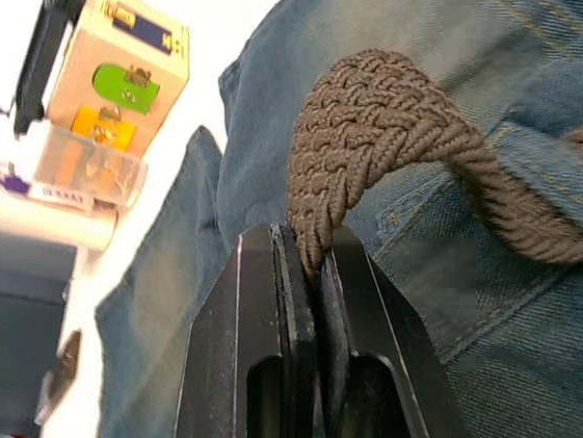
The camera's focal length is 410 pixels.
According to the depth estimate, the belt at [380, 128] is 0.071 m from the camera.
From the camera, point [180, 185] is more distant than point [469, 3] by 0.248 m.
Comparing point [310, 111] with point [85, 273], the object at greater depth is point [85, 273].
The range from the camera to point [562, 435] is 0.094 m.
